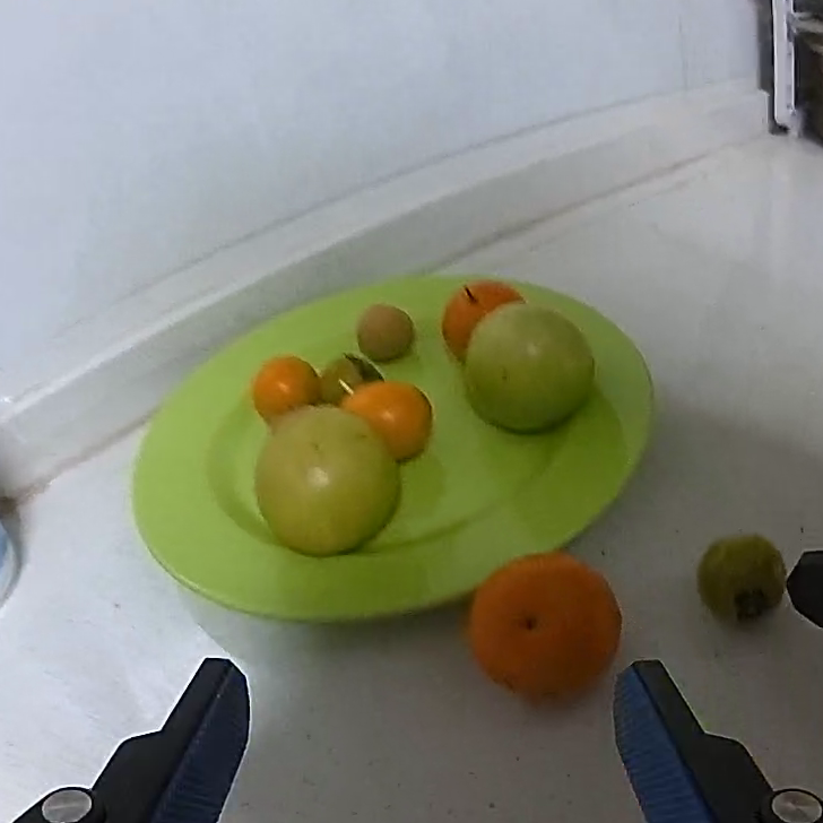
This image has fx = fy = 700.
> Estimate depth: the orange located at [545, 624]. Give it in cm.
17.7 cm.
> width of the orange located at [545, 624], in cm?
4.1 cm.
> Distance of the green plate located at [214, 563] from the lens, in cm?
23.8 cm.
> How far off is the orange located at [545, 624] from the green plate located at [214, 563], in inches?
4.8 in.
